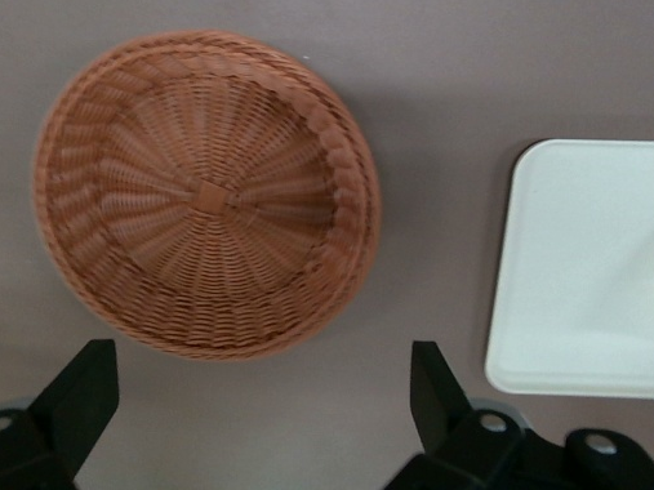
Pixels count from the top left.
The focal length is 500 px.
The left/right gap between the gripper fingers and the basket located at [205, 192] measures 3.1 inches to the left.
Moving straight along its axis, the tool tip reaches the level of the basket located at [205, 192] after 11.9 inches.
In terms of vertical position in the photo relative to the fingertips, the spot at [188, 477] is further down.
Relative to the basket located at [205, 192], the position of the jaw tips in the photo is lower.
